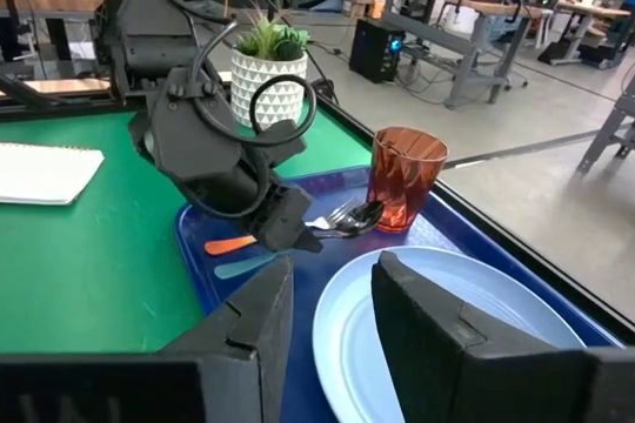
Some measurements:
in this photo, which way does the orange handle have to slide to end up at the cup: right or left?
right
Tell me whether the plate at [349, 358] is left or right of the orange handle in the image.
right
Moving the gripper 0.4 metres ahead, are its fingertips left short of the orange handle? Answer yes or no.
no
